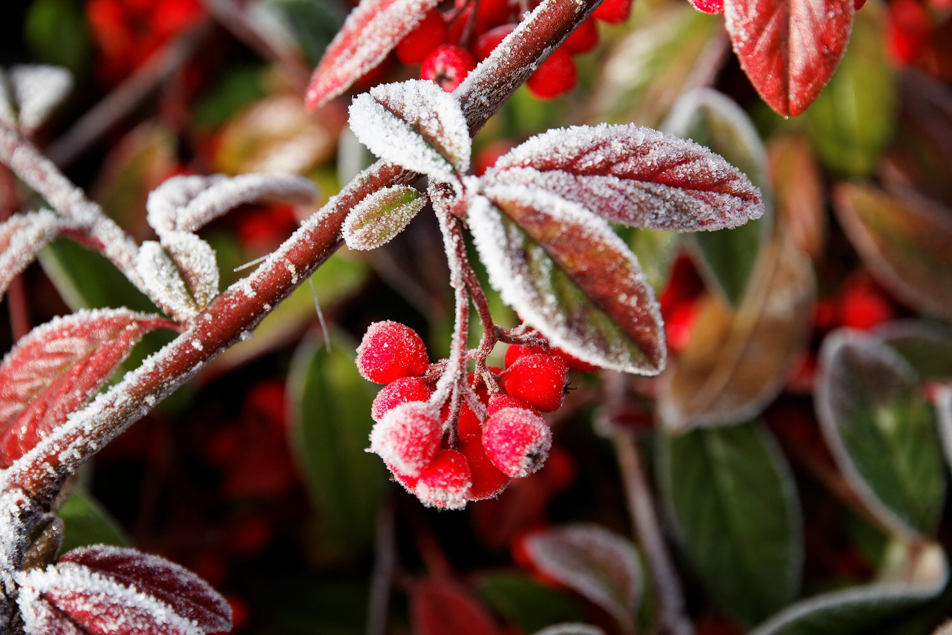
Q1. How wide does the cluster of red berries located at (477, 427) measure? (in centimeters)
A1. 1.7 centimeters

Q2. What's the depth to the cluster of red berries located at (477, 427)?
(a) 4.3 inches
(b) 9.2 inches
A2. a

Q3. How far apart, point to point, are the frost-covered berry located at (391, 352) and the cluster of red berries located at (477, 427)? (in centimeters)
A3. 1.1 centimeters

